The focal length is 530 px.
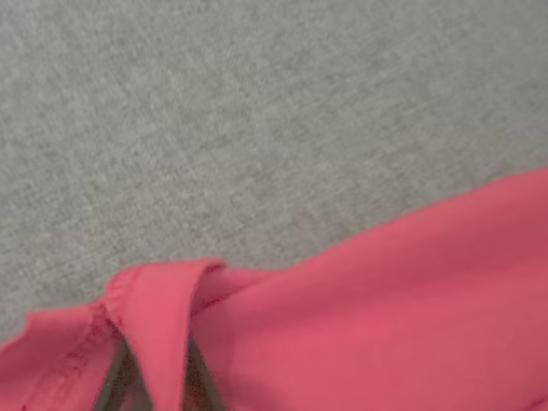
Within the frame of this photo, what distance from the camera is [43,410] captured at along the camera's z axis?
0.081 meters

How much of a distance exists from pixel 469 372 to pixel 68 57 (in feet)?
0.351

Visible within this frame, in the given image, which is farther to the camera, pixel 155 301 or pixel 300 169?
pixel 300 169

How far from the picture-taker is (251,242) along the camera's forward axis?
0.114 m

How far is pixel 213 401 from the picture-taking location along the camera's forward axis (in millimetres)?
77

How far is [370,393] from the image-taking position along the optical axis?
0.099 metres

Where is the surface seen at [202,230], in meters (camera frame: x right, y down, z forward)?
(-0.015, 0.005, 0.111)

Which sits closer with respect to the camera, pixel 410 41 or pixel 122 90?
pixel 122 90

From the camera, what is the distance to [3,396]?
0.267 ft

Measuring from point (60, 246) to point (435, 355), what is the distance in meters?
0.075

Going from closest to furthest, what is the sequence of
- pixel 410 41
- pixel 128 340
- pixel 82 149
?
pixel 128 340
pixel 82 149
pixel 410 41

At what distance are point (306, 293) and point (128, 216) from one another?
3.9cm

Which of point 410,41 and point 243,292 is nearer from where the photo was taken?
point 243,292

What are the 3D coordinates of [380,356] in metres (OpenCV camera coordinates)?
(0.020, 0.029, 0.103)

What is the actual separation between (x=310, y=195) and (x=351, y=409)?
49 mm

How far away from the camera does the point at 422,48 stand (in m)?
0.161

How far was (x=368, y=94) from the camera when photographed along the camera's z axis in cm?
14.6

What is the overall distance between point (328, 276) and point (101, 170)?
51 mm

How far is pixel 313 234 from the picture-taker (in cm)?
12.1

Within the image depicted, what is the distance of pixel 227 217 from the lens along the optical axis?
0.377 feet

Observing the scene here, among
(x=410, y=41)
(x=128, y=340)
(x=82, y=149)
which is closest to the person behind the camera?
(x=128, y=340)

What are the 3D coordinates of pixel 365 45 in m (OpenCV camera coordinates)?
(0.022, -0.041, 0.154)

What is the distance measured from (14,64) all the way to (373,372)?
0.100 m
